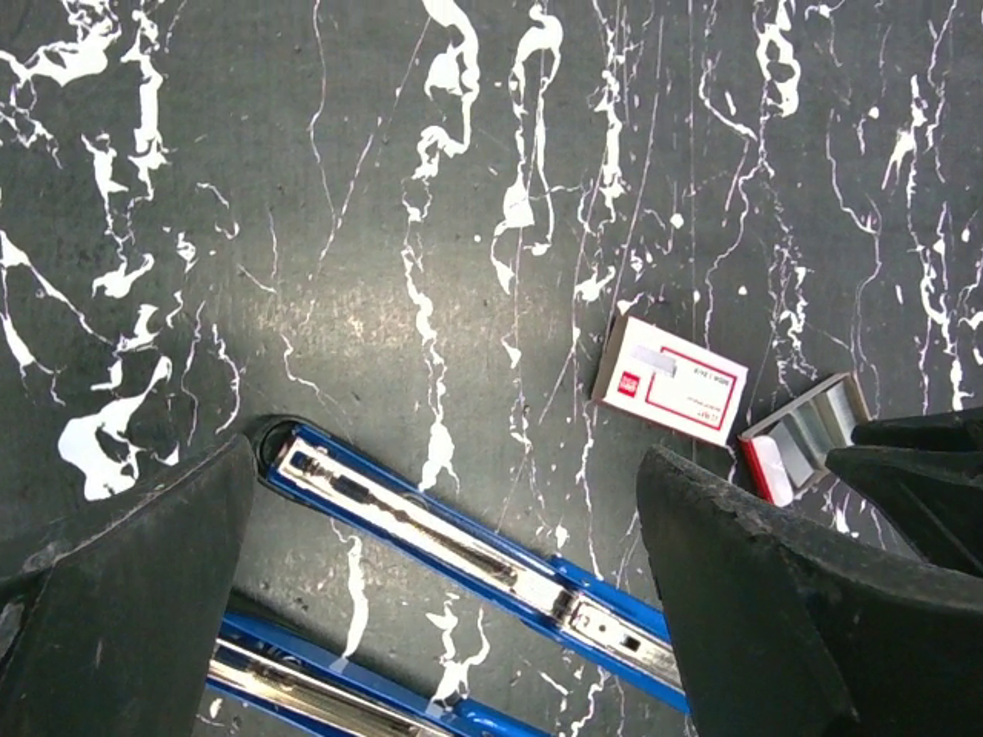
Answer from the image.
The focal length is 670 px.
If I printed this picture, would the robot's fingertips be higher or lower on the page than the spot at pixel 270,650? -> higher
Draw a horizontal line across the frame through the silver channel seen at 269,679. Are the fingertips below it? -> no
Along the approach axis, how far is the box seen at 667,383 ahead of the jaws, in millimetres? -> 104 mm
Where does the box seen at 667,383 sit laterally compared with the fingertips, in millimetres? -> 99 mm right
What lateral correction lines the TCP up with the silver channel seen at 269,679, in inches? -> 2.4 in left
